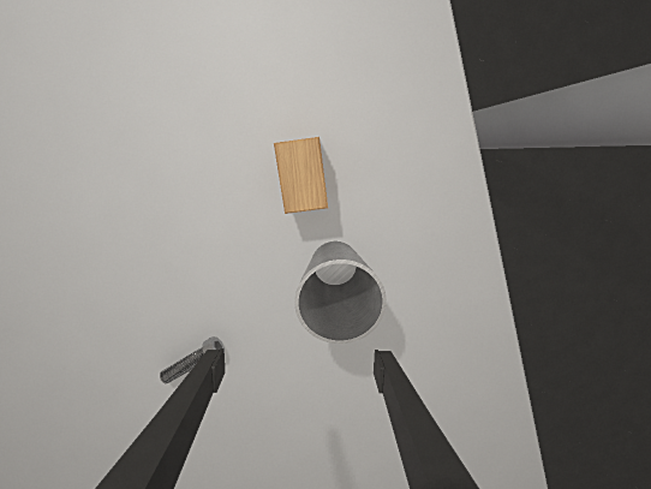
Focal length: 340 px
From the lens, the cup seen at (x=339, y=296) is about 32.6 centimetres away.
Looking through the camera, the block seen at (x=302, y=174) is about 27.4 centimetres away.
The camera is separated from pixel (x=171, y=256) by 34.1 centimetres.
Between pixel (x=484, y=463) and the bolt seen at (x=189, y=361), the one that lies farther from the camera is pixel (x=484, y=463).
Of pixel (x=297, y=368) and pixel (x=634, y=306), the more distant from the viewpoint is pixel (x=634, y=306).
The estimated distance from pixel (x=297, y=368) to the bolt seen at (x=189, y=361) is 11.6 centimetres.
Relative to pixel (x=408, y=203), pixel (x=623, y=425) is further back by 121.6 centimetres.
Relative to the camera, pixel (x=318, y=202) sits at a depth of 28.0 centimetres.
